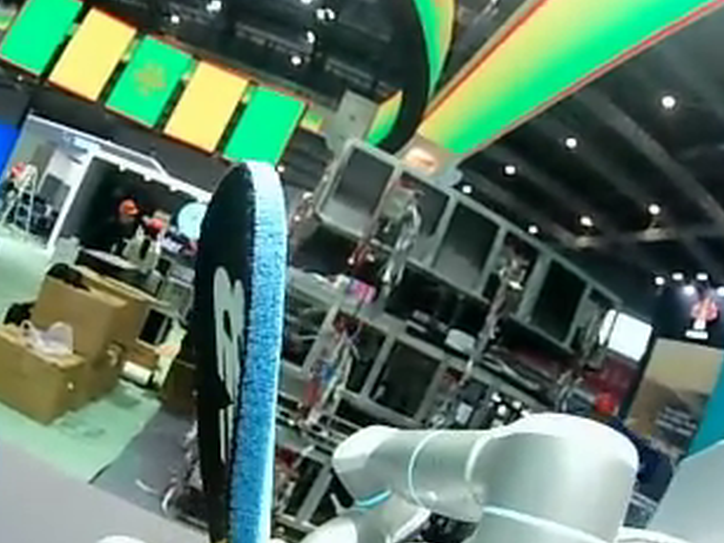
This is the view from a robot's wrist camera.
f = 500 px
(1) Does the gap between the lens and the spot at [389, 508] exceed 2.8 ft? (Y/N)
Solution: N.
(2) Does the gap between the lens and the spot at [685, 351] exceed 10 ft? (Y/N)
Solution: Y.
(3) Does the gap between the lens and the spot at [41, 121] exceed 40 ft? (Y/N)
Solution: N.
